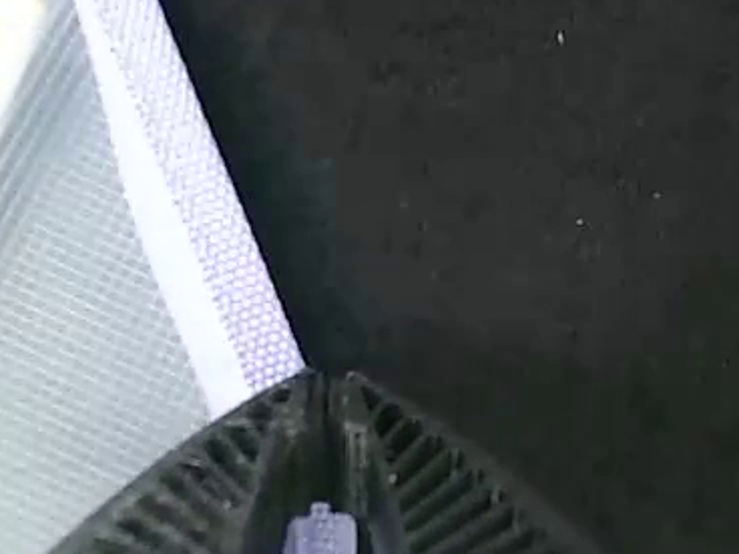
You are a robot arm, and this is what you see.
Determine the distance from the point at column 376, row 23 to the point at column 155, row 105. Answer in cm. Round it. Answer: 4 centimetres
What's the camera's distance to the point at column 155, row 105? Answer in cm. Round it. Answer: 14 centimetres
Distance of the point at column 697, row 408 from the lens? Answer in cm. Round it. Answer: 15 centimetres
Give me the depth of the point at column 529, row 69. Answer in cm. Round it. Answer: 15 centimetres
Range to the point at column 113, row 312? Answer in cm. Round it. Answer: 14 centimetres
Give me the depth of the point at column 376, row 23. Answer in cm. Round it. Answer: 15 centimetres
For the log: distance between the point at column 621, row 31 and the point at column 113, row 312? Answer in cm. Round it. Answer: 10 centimetres
